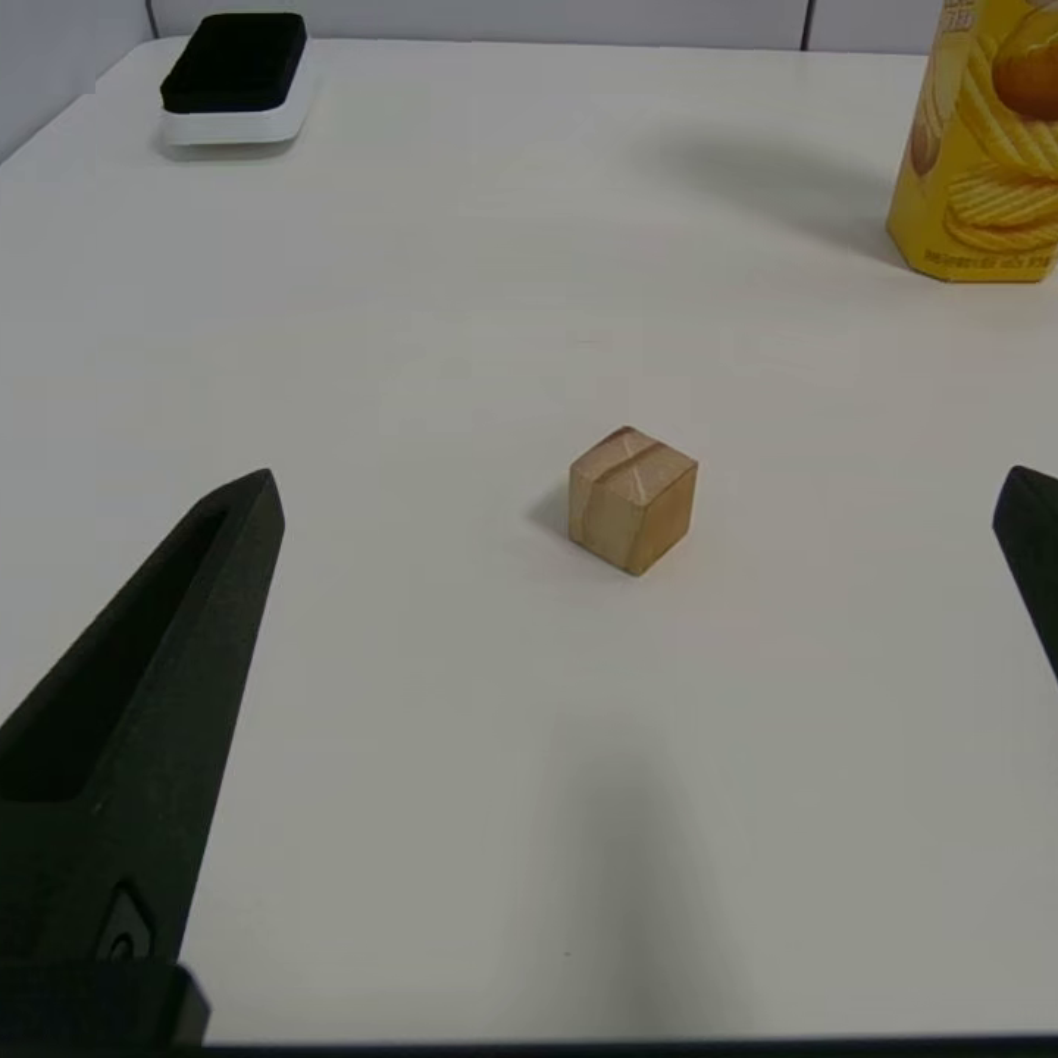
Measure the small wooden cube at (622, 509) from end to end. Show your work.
Actual size: about 3.5 cm
Opposite edges: (595, 556), (661, 442)
Size in the image = sqrt((661 - 595)^2 + (556 - 442)^2) = 132 px
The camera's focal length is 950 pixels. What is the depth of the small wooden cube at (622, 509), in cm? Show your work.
Depth = focal length * actual size / size in the image = 950 * 3.5 / 132 = 25.2 cm
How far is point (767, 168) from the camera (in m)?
0.465
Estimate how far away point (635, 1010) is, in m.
0.171
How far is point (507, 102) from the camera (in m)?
0.527
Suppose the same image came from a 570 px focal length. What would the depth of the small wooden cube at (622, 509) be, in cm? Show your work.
Depth = focal length * actual size / size in the image = 570 * 3.5 / 132 = 15.1 cm
